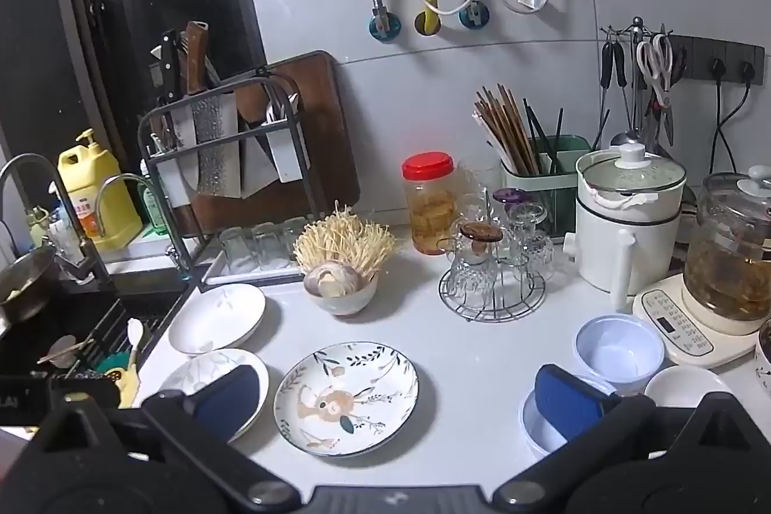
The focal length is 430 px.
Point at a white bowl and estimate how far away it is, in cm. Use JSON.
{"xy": [218, 319], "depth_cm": 72.4}
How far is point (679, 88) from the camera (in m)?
0.656
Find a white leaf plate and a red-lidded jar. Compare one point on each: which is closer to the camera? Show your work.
White leaf plate: pixel (347, 397), depth: about 52.3 cm
Red-lidded jar: pixel (427, 172), depth: about 72.6 cm
Comparison: 52.3 < 72.6
Answer: white leaf plate
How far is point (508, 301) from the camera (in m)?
0.617
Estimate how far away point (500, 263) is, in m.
0.584
